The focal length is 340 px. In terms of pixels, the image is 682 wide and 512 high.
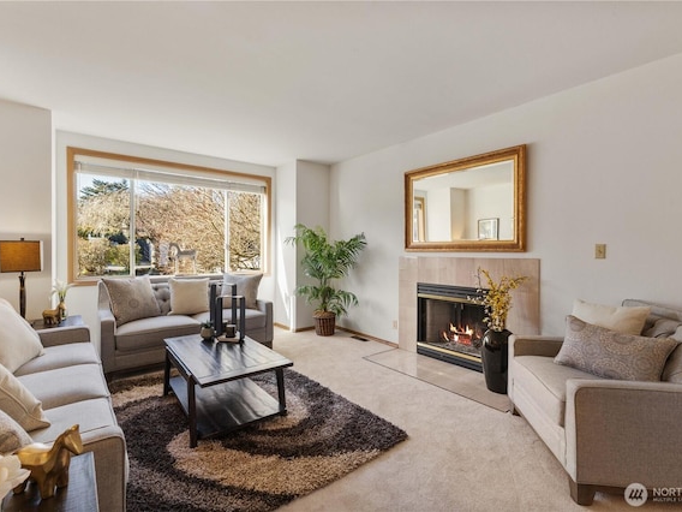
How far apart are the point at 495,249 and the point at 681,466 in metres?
2.04

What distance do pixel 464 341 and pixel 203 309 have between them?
2982 millimetres

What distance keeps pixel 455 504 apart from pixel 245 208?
473 centimetres

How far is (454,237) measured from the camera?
3632 millimetres

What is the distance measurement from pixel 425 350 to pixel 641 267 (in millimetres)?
2162

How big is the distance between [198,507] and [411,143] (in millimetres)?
3890

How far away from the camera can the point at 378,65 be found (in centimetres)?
243

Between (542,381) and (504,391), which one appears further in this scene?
(504,391)

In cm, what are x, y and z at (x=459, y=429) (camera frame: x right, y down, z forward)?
(81, 118, 227)

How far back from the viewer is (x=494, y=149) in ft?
10.8

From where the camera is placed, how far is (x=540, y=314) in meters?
2.96

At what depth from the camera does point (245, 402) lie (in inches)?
102

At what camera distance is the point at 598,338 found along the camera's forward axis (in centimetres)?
199

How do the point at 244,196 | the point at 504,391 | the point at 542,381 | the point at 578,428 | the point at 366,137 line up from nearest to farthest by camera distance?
the point at 578,428 < the point at 542,381 < the point at 504,391 < the point at 366,137 < the point at 244,196

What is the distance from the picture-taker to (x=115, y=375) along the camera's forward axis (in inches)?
127

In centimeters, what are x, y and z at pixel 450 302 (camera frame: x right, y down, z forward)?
(125, 52, 378)

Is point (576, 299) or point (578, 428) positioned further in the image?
point (576, 299)

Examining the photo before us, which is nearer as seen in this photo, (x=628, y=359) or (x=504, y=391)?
(x=628, y=359)

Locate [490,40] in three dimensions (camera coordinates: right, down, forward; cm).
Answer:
(95, -136, 211)

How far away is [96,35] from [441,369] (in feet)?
12.5

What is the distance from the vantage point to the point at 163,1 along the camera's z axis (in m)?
1.83

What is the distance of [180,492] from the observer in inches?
67.5

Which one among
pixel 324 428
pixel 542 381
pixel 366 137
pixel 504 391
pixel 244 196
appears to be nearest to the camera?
pixel 542 381
